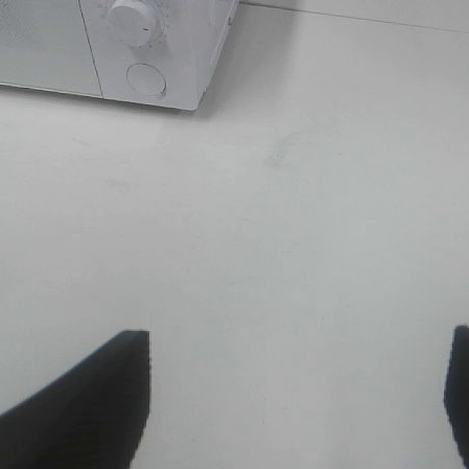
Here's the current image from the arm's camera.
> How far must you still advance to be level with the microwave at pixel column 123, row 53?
Approximately 40 centimeters
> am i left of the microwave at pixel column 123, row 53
No
